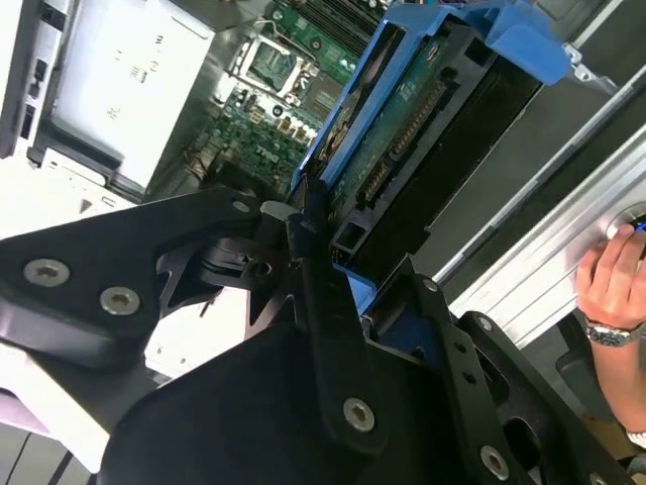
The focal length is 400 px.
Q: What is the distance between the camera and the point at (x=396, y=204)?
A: 0.119 meters
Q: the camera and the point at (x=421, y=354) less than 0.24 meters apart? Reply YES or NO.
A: YES
